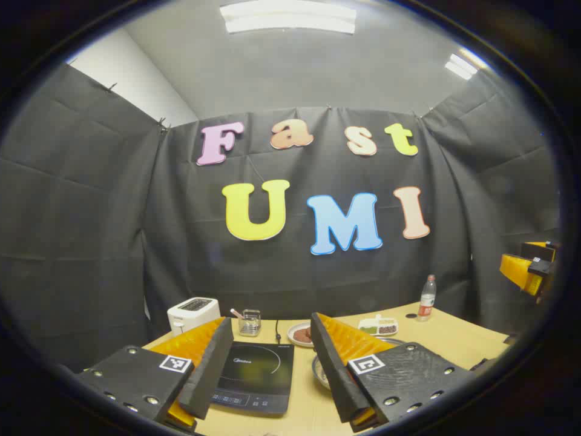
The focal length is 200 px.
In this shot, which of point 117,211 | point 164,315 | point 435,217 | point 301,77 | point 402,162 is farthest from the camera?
point 301,77

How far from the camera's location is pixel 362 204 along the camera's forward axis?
97.1 centimetres

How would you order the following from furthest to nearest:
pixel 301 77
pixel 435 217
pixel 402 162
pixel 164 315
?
pixel 301 77 > pixel 402 162 > pixel 435 217 > pixel 164 315

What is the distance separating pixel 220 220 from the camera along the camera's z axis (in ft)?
3.103

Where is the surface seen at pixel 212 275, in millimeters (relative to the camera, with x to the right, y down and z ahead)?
(-391, 336, 887)

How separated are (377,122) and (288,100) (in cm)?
167.5

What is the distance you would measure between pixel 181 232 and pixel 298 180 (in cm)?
71.2

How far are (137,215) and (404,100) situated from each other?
11.004ft

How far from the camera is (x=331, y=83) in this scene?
6.236 feet

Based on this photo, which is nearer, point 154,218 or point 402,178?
point 154,218

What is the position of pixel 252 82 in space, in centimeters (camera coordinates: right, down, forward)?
(-43.8, -201.9, 189.1)

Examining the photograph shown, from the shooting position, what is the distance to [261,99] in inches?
86.18

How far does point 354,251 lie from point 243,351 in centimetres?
71.3

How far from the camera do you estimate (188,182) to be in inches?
39.16

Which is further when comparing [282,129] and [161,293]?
[282,129]

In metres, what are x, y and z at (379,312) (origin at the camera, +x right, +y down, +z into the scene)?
(0.464, 0.533, 0.792)

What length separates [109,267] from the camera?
57.8 centimetres

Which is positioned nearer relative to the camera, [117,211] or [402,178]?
[117,211]

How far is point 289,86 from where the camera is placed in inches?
78.61

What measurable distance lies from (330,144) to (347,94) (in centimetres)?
181.0

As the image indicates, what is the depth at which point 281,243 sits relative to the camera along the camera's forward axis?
93.1 cm

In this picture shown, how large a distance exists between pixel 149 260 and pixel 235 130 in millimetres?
1043

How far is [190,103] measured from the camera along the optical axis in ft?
6.787
